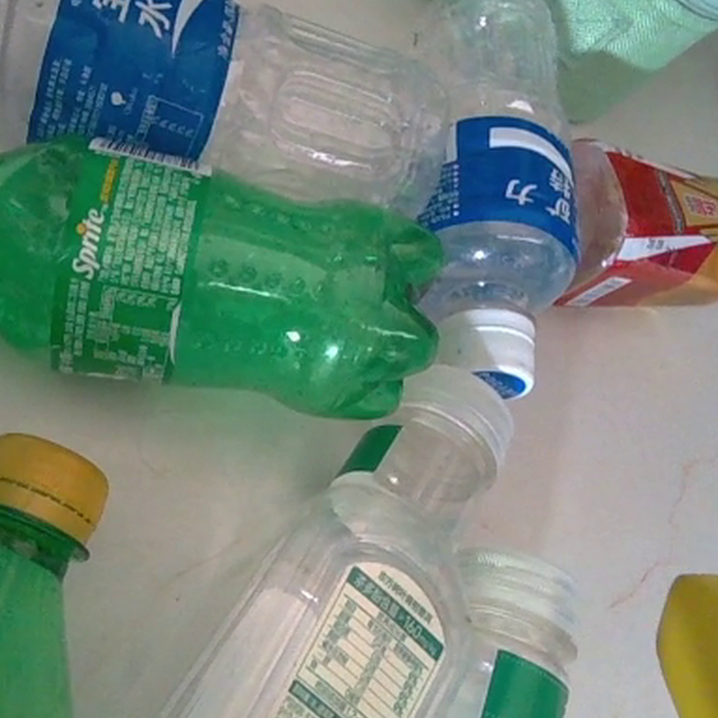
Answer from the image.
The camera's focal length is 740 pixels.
Question: Looking at the gripper, is the yellow-capped green bottle seen at (6, 625) off to its left or its right? Reply in plain English.
Answer: Going by the photo, left.

Question: In this camera frame, is the yellow-capped green bottle seen at (6, 625) above or below where the gripper is pointing, i.e. should it move up or down? Reply in plain English.
Answer: In the picture, down.

Question: How far is the yellow-capped green bottle seen at (6, 625) from where the picture was taken? Roughly is fine. Reply in plain English.
Answer: Around 15 cm.

